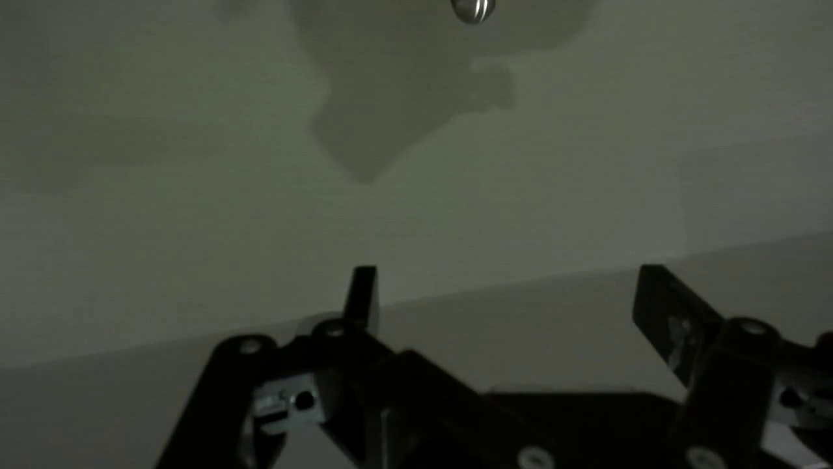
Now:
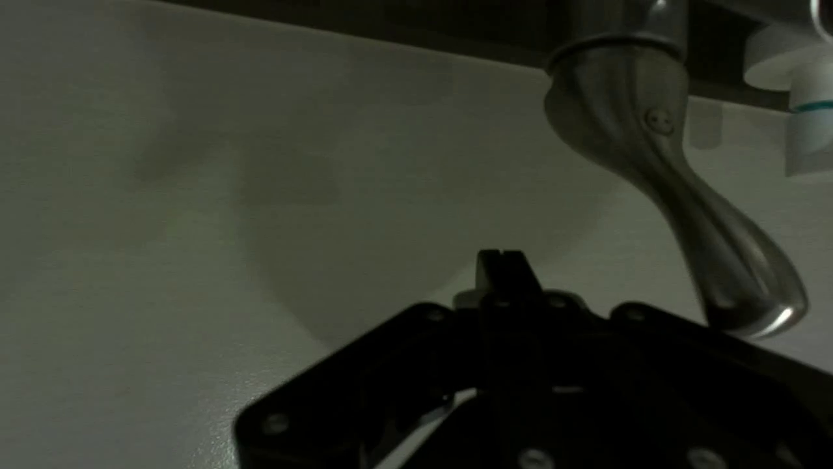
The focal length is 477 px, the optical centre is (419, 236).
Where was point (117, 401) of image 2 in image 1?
[238, 197]
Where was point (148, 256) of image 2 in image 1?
[231, 113]
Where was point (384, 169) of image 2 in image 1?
[351, 30]
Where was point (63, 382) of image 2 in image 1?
[208, 192]
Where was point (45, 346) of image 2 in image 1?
[193, 174]
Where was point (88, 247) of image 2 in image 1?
[199, 115]
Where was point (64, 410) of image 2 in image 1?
[213, 206]
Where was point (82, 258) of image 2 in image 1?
[198, 122]
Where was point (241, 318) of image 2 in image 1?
[291, 139]
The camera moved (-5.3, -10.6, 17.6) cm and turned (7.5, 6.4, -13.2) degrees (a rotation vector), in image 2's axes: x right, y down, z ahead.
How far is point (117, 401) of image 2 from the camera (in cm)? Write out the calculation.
In image 1: (238, 197)
Lens distortion: small
With the camera's turn undone = (238, 197) rotated by (-7.5, -6.4, 13.2) degrees = (184, 210)
Disparity in y = 210 - 401 = -191 px
Pixels from centre = 210 - 236 = -26 px
Depth = (focal length * move down - pixels from centre * move ahead) / disparity = (477 * (-10.6) - (-26) * 17.6) / (-191) = (-5056.2 - (-457.6)) / (-191) = -4598.6 / (-191) = 24.1 cm
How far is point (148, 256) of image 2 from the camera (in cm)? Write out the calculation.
In image 1: (231, 113)
Lens distortion: small
With the camera's turn undone = (231, 113) rotated by (-7.5, -6.4, 13.2) degrees = (201, 127)
Disparity in y = 127 - 256 = -129 px
Pixels from centre = 127 - 236 = -109 px
Depth = (focal length * move down - pixels from centre * move ahead) / disparity = (477 * (-10.6) - (-109) * 17.6) / (-129) = (-5056.2 - (-1918.4)) / (-129) = -3137.8 / (-129) = 24.3 cm
